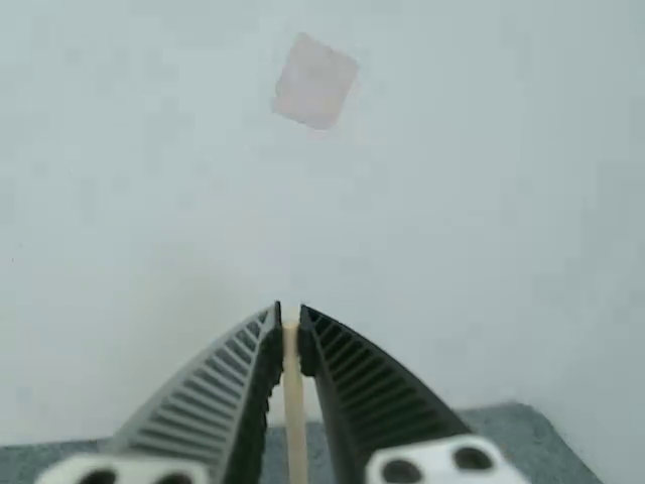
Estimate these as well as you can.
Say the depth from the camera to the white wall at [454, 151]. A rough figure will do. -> Approx. 16 inches
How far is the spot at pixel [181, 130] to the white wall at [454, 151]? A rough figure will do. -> Approx. 9 inches
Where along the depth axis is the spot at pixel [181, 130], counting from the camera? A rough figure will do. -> Approx. 13 inches
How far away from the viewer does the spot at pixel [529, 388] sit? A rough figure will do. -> Approx. 28 inches
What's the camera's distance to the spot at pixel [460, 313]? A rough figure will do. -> Approx. 22 inches
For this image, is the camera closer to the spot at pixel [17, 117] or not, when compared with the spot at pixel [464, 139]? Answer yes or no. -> Yes
